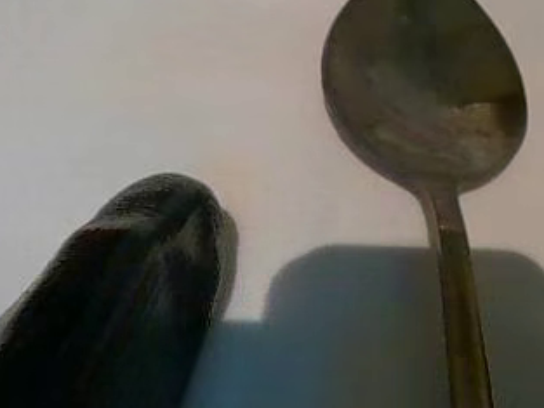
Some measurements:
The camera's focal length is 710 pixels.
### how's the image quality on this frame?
It's soft and low in detail, with dim lighting.

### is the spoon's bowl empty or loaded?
looks empty

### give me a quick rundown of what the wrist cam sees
A dull metal spoon is on the right against a plain pale surface, with its bowl toward the top and its handle running down. A dark rounded finger, likely the gripper's, comes in from the lower left. A bluish-grey shadow covers much of the bottom of the view.

### camera to the metal spoon at (428, 92) distance pls
It's roughly 13 cm from the lens.

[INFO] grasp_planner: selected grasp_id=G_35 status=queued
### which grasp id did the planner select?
G_35

### How much farther off is pixel (444, 19) than pixel (315, 285)?
Roughly 3 cm farther from the camera.

